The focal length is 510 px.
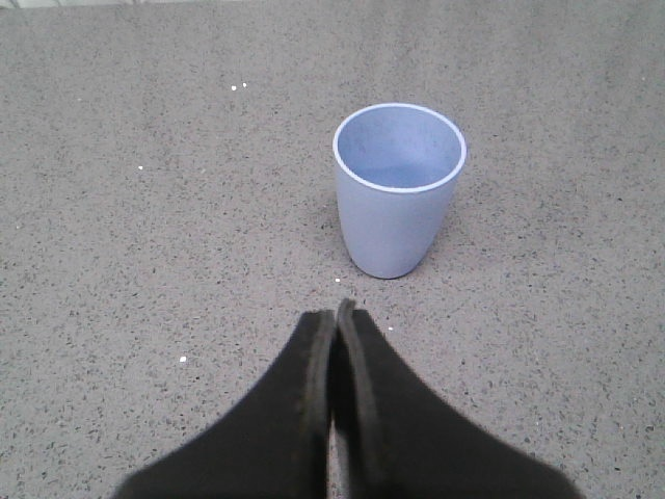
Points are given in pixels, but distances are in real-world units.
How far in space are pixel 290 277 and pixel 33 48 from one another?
1.380ft

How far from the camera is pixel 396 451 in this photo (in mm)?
65

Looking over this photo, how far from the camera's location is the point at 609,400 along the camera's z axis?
0.310 metres

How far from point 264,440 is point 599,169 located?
0.445 metres

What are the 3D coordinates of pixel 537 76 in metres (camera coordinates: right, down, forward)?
(0.209, -0.154, 0.526)

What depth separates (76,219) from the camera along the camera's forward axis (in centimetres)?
40.1

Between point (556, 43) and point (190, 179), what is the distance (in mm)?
423

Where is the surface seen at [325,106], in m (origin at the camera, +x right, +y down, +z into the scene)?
(-0.007, -0.116, 0.494)

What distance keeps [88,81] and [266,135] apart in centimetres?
20.4

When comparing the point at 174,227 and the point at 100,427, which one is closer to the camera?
the point at 100,427

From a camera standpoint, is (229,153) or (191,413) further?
(229,153)

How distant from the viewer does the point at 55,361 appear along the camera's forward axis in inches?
12.80

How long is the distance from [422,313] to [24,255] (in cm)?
29.3

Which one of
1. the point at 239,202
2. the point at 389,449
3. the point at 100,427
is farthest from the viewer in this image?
the point at 239,202

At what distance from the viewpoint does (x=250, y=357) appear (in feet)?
1.073

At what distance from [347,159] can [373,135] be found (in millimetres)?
25

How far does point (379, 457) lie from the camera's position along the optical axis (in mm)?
64

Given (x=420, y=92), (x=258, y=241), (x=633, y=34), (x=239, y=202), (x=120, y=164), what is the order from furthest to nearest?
(x=633, y=34)
(x=420, y=92)
(x=120, y=164)
(x=239, y=202)
(x=258, y=241)

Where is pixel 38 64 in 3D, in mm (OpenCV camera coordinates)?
(-309, -169, 538)

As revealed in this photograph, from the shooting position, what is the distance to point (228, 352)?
0.329m

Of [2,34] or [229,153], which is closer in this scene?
[229,153]

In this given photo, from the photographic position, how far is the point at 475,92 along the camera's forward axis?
509 millimetres

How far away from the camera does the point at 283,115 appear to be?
485 mm
